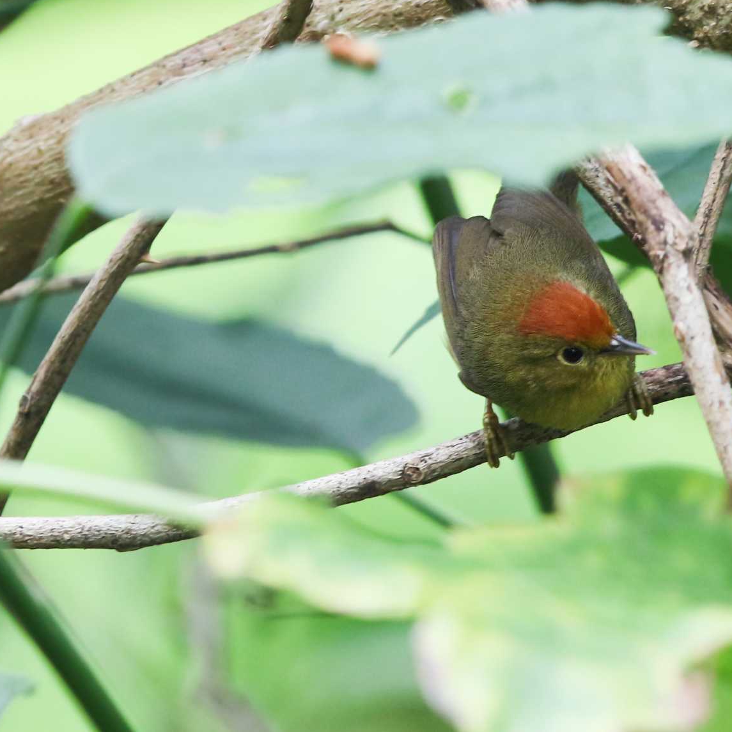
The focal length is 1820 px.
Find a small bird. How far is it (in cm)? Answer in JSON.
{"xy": [535, 313], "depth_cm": 41.4}
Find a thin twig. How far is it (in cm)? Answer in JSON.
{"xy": [68, 357], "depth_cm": 31.7}
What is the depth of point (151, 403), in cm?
41.5
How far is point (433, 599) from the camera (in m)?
0.187
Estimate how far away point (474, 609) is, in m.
0.186
